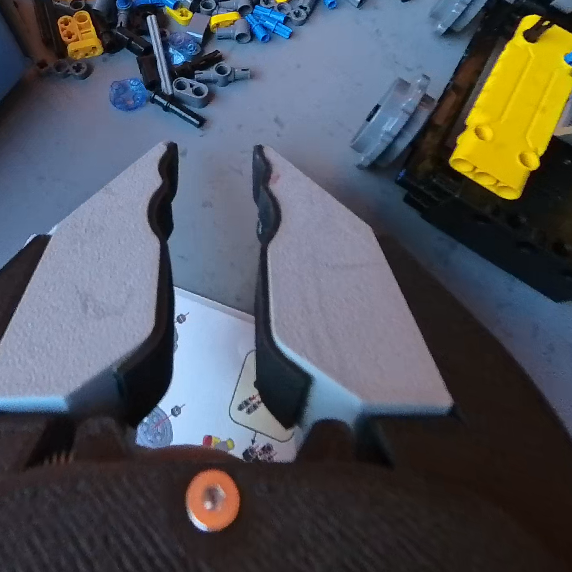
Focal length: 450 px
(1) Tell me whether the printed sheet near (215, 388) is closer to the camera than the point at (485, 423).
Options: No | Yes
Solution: No
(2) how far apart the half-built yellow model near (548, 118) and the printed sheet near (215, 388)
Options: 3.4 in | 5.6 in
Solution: 5.6 in
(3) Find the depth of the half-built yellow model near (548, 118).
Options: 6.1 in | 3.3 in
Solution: 6.1 in
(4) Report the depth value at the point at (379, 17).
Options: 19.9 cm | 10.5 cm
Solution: 19.9 cm
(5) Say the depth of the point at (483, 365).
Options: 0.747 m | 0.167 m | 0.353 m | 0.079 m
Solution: 0.079 m
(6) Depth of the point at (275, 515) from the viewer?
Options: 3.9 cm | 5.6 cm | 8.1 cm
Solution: 5.6 cm
